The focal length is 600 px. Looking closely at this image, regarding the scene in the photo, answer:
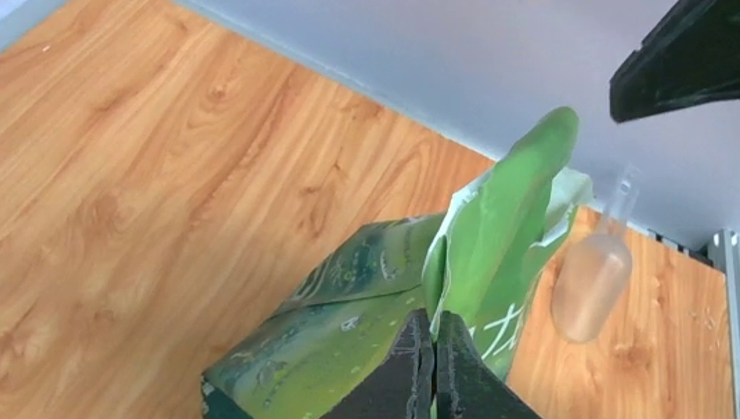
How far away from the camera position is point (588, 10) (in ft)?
1.80

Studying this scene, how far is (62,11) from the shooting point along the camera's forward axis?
0.56 metres

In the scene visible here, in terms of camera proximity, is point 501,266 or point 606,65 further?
point 606,65

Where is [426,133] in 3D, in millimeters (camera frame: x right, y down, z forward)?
(59, -76, 612)

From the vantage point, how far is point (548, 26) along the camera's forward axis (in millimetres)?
575

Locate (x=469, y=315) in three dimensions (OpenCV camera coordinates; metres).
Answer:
(0.026, 0.028, 0.153)

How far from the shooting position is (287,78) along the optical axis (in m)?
0.60

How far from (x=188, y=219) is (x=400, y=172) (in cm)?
19.6

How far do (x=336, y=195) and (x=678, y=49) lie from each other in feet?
1.31

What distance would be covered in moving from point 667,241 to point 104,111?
0.59m

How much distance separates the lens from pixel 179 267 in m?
0.45

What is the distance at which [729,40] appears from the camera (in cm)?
15.0

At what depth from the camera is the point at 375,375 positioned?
0.327 ft

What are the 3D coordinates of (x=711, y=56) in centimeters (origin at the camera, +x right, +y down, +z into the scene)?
(9.1, -4.1, 15.2)

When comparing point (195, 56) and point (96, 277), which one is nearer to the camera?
point (96, 277)

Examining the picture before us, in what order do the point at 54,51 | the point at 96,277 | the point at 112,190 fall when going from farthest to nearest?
1. the point at 54,51
2. the point at 112,190
3. the point at 96,277

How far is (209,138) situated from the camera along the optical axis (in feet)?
1.73

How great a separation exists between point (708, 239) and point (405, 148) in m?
0.40

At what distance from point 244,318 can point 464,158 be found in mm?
282

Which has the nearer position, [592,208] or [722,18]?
[722,18]

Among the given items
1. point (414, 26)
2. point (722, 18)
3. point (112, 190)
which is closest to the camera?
point (722, 18)

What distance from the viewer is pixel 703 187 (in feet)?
2.10

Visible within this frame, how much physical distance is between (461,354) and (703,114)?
1.917ft
